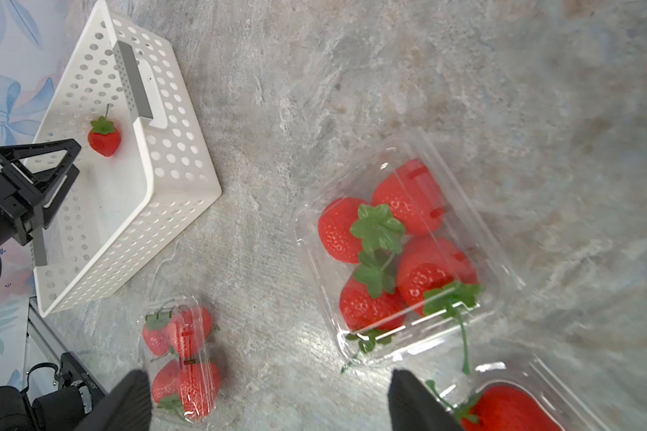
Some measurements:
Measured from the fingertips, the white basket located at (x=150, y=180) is 202 millimetres away.
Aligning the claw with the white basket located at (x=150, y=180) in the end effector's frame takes 98 millimetres left and 20 millimetres down.
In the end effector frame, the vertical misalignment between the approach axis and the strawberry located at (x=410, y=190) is 9 millimetres up.
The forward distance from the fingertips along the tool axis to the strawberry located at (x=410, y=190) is 100 millimetres.
